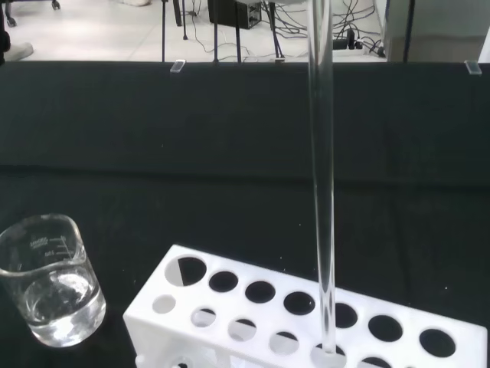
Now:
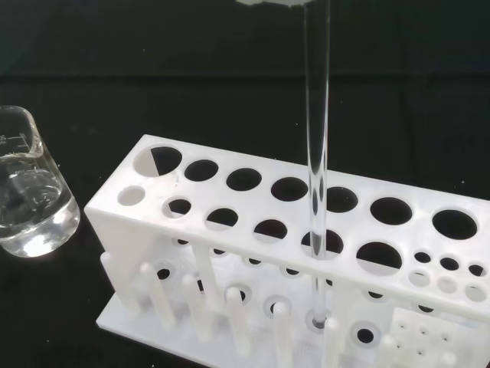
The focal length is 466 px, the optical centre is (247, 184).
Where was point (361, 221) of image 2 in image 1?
[361, 336]
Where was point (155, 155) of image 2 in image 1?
[180, 262]
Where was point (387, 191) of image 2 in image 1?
[382, 309]
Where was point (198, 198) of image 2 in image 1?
[222, 308]
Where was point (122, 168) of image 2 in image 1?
[154, 276]
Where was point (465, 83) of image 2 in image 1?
[446, 192]
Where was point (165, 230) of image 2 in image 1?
[194, 338]
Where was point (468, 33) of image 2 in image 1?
[449, 143]
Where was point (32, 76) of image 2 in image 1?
[60, 167]
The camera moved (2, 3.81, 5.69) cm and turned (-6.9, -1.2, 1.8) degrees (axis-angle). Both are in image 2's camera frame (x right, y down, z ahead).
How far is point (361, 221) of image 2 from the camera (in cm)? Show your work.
In image 1: (361, 336)
Lens distortion: small
Without the rotation = (361, 336) rotated by (6.9, 1.2, -1.8) degrees = (371, 273)
Parallax in y = 273 - 221 = 52 px
Pixels from centre = 273 - 184 = 89 px
Depth = (focal length · move down - pixels from centre · move ahead) / parallax = (466 · 3.81 - 89 · 5.69) / 52 = (1775.46 - 506.41) / 52 = 1269.05 / 52 = 24.4 cm
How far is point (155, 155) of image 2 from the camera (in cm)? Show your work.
In image 1: (180, 262)
Lens distortion: small
Without the rotation = (180, 262) rotated by (6.9, 1.2, -1.8) degrees = (192, 207)
Parallax in y = 207 - 155 = 52 px
Pixels from centre = 207 - 184 = 23 px
Depth = (focal length · move down - pixels from centre · move ahead) / parallax = (466 · 3.81 - 23 · 5.69) / 52 = (1775.46 - 130.87) / 52 = 1644.59 / 52 = 31.6 cm
